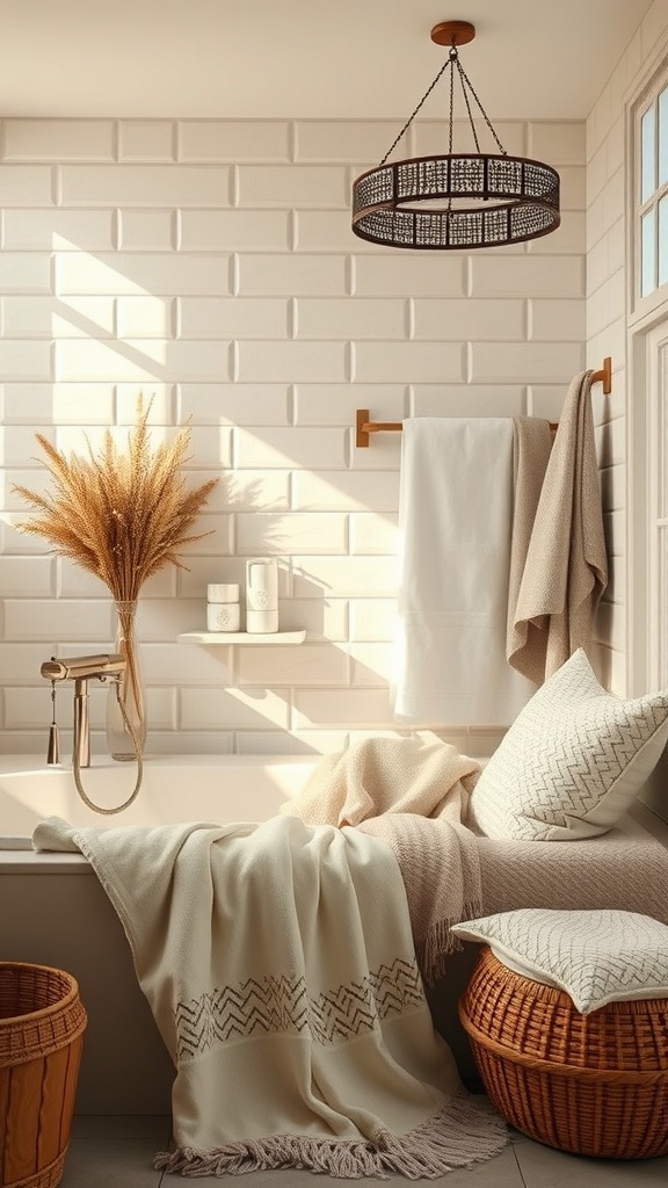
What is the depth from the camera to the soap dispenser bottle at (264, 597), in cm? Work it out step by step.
Edges: (261, 560), (261, 634)
Actual size across the line of sight ≈ 21.7 cm
Size in the image = 634 - 560 = 74 px
Focal length ≈ 1200 px
Distance from the camera = focal length × actual size / size in the image = 1200 × 21.7 / 74 = 351.9 cm
